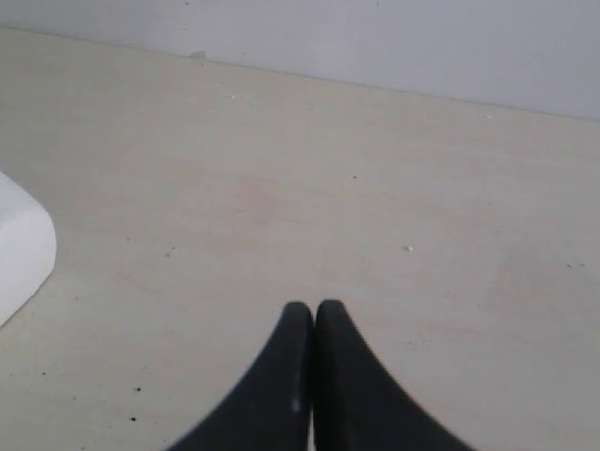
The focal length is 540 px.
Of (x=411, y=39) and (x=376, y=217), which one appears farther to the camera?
(x=411, y=39)

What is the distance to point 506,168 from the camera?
1.807ft

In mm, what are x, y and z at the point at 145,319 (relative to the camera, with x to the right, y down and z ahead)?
(-98, 59, 353)

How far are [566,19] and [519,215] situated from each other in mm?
263

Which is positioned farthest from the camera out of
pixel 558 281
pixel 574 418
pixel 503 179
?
pixel 503 179

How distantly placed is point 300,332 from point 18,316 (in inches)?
12.02

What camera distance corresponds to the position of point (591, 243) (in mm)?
462

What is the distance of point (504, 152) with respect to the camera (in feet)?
1.899

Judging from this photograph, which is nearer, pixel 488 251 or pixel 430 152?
pixel 488 251

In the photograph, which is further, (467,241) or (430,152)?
(430,152)

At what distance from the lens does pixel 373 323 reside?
36.8 centimetres

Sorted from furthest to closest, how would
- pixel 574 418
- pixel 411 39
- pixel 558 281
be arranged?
pixel 411 39 > pixel 558 281 > pixel 574 418

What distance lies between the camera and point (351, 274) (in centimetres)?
40.4

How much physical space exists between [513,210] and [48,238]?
38.1 centimetres

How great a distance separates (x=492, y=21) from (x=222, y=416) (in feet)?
2.068

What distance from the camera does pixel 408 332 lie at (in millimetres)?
364

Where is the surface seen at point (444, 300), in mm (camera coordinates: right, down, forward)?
(104, 54, 390)

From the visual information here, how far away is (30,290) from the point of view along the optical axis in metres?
0.356

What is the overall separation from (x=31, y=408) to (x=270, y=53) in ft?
1.622

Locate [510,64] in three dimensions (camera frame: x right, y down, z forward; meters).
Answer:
(0.250, -0.191, 0.631)

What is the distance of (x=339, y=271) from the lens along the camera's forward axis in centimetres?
40.6

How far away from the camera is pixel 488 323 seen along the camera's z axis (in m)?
0.377

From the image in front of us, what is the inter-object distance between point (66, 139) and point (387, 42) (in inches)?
14.62
